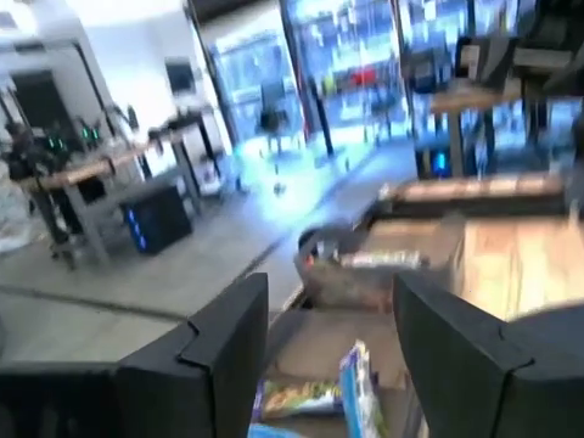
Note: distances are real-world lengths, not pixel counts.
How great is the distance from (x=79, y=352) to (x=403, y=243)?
7.190 ft

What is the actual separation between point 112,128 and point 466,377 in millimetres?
4197

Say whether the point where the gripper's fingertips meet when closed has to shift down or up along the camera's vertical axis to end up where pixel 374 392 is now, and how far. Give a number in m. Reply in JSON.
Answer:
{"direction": "down", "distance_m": 0.126}

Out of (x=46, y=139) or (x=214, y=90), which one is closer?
(x=46, y=139)

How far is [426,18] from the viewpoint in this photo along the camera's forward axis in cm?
388.4

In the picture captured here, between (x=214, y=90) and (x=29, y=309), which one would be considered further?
(x=214, y=90)

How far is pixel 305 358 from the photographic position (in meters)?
0.431

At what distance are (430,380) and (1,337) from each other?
3.197m

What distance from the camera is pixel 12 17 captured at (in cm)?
449.5

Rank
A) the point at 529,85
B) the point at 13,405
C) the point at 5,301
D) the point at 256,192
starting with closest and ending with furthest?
1. the point at 13,405
2. the point at 529,85
3. the point at 5,301
4. the point at 256,192

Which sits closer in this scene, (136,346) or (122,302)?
(136,346)

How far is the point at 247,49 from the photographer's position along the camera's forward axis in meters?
4.945

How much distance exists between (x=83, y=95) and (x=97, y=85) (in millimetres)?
220

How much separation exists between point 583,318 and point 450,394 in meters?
0.420

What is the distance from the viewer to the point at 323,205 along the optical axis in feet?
10.997

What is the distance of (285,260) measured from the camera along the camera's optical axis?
2.609m

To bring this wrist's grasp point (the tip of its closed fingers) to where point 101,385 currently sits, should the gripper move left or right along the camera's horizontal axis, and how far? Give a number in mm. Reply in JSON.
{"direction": "left", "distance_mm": 28}

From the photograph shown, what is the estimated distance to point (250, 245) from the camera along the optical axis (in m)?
3.004

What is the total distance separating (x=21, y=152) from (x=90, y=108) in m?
1.213

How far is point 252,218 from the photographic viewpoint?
3.573m

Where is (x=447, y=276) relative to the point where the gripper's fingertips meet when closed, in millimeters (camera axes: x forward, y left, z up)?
(313, -156, -42)

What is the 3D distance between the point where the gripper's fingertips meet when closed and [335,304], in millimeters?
401

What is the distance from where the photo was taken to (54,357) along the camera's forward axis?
2.213 meters

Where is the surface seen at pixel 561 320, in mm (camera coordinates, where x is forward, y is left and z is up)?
(396, -277, -104)

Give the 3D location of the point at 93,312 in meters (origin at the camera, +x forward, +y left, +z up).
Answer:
(2.619, 1.323, -0.620)

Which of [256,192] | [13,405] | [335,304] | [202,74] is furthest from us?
[202,74]

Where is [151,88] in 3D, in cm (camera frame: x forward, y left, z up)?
(471.7, 167.3, 155.9)
